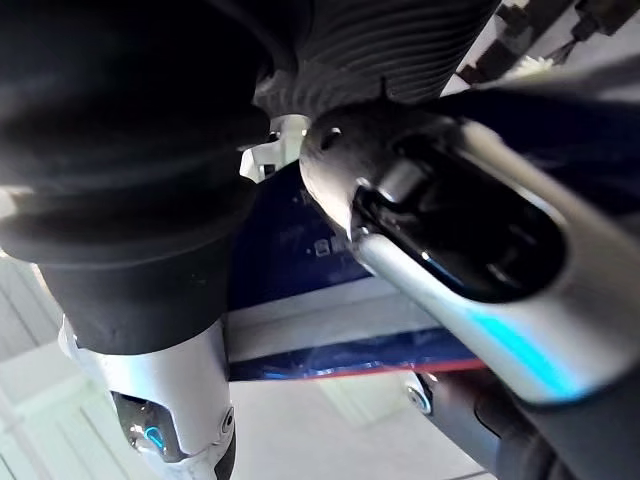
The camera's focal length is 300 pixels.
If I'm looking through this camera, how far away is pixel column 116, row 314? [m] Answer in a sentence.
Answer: In camera coordinates, pixel column 116, row 314 has a depth of 0.068 m.
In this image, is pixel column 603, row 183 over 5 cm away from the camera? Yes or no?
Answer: Yes.
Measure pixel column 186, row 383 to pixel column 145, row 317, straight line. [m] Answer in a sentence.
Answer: Pixel column 186, row 383 and pixel column 145, row 317 are 0.026 m apart.
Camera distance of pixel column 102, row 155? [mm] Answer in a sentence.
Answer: The depth of pixel column 102, row 155 is 48 mm.
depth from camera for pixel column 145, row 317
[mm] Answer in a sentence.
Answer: In camera coordinates, pixel column 145, row 317 has a depth of 71 mm.
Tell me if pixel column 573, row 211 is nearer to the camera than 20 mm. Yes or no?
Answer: No.
